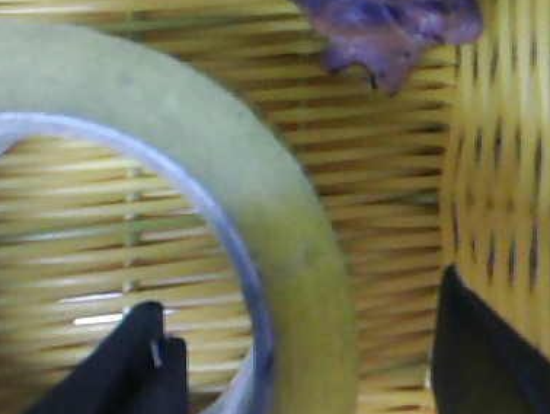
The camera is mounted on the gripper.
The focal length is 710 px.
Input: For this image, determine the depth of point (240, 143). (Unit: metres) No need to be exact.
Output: 0.12m
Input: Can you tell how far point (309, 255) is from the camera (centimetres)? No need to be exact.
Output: 12cm
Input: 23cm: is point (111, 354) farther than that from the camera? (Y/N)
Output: N
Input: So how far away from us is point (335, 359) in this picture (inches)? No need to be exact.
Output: 5in
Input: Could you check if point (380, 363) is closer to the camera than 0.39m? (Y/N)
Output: Y
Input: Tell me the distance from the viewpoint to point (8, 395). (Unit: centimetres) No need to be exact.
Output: 17cm
